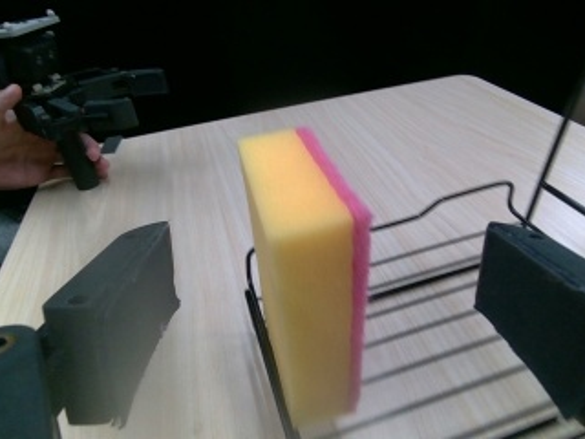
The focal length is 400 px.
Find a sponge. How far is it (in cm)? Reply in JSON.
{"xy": [306, 266], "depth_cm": 11.7}
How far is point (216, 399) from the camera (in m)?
0.225
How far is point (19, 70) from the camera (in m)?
0.339
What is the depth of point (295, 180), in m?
0.131
